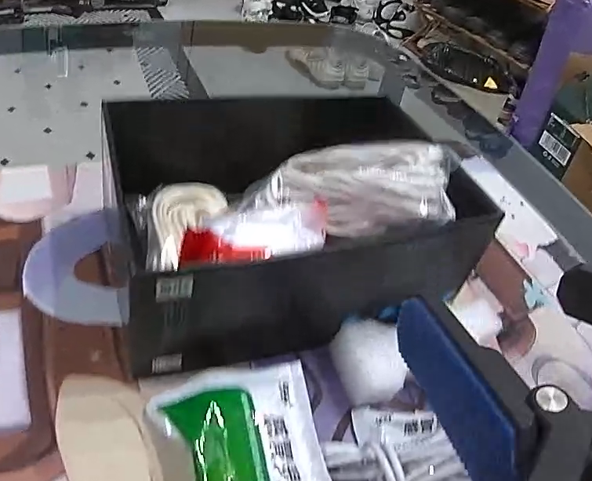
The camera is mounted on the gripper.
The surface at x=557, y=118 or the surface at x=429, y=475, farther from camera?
the surface at x=557, y=118
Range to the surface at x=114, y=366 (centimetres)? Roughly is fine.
20cm
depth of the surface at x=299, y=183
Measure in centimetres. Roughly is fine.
24cm
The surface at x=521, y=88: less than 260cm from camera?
yes
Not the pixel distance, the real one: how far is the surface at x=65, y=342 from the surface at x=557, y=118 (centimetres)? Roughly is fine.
148cm
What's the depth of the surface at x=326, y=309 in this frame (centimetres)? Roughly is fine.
21cm
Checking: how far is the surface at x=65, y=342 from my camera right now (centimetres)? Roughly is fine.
20cm
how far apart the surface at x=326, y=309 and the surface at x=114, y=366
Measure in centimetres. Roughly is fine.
10cm
